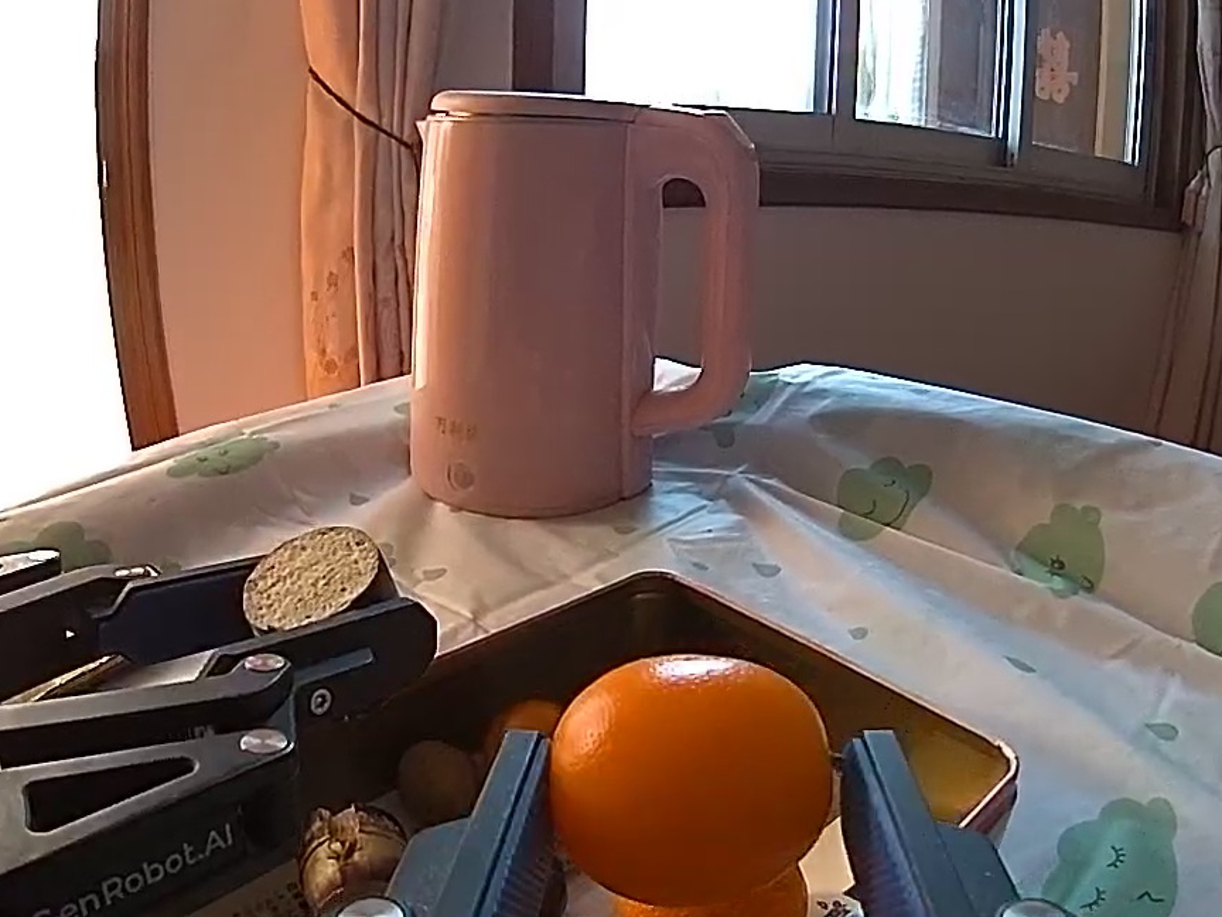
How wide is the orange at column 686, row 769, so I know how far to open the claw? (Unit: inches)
1.5 inches

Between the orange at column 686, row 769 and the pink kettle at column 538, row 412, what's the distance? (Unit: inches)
13.6 inches

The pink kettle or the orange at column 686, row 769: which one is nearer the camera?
The orange

